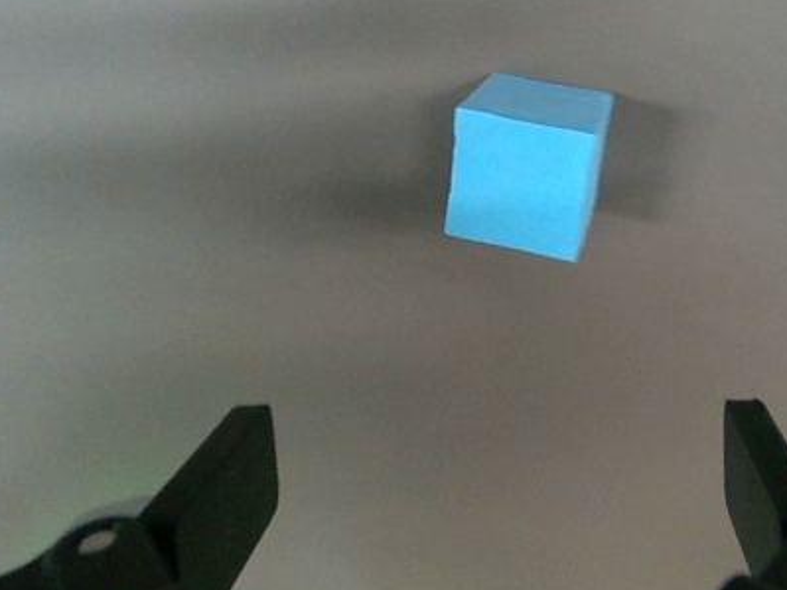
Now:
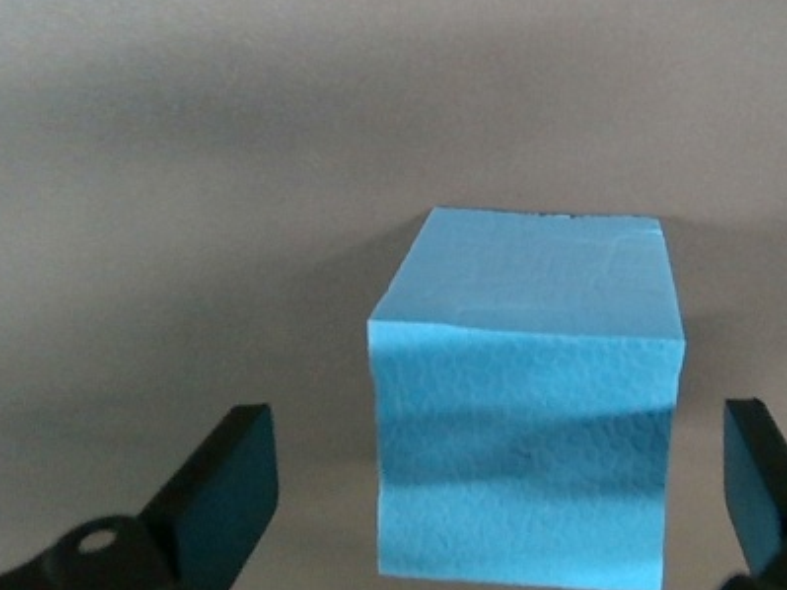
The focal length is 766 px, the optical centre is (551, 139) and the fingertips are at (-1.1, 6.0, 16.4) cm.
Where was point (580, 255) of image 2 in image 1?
[563, 102]
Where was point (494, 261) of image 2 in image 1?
[520, 96]
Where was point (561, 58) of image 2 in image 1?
[570, 2]
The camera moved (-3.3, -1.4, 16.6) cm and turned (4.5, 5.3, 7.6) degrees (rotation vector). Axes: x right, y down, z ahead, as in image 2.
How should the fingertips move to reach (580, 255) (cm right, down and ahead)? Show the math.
In image 1: (563, 102)
Lens distortion: small
Corrected for the turn = (563, 102) rotated by (-4.5, -5.3, -7.6) degrees = (491, 165)
Shift in y = 165 − 255 = -90 px
Pixels from centre = 165 − 139 = 26 px
Depth = (focal length × move down − pixels from centre × move ahead) ÷ shift = (766 × (-1.4) − 26 × 16.6) ÷ (-90) = (-1072.4 − 431.6) ÷ (-90) = -1504 ÷ (-90) = 16.7 cm
Right of the camera = (x − centre x) × depth ÷ focal length = (580 − 551) × 16.7 ÷ 766 = 0.6 cm
Down from the camera = (y − centre y) × depth ÷ focal length = (255 − 139) × 16.7 ÷ 766 = 2.5 cm
From the fingertips = (right, down, depth) − fingertips = (0.6, 2.5, 16.7) − (-1.1, 6.0, 16.4) = (1.7, -3.5, 0.3) cm
Between the fingers? no
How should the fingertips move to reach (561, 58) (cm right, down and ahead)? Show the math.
In image 1: (570, 2)
Lens distortion: small
Corrected for the turn = (570, 2) rotated by (-4.5, -5.3, -7.6) degrees = (485, 66)
Shift in x = 485 − 561 = -76 px
Pixels from centre = 485 − 551 = -66 px
Depth = (focal length × move right − pixels from centre × move ahead) ÷ shift = (766 × (-3.3) − (-66) × 16.6) ÷ (-76) = (-2527.8 − (-1095.6)) ÷ (-76) = -1432.2 ÷ (-76) = 18.8 cm
Right of the camera = (x − centre x) × depth ÷ focal length = (561 − 551) × 18.8 ÷ 766 = 0.2 cm
Down from the camera = (y − centre y) × depth ÷ focal length = (58 − 139) × 18.8 ÷ 766 = -2.0 cm
From the fingertips = (right, down, depth) − fingertips = (0.2, -2.0, 18.8) − (-1.1, 6.0, 16.4) = (1.3, -8.0, 2.4) cm
Between the fingers? no
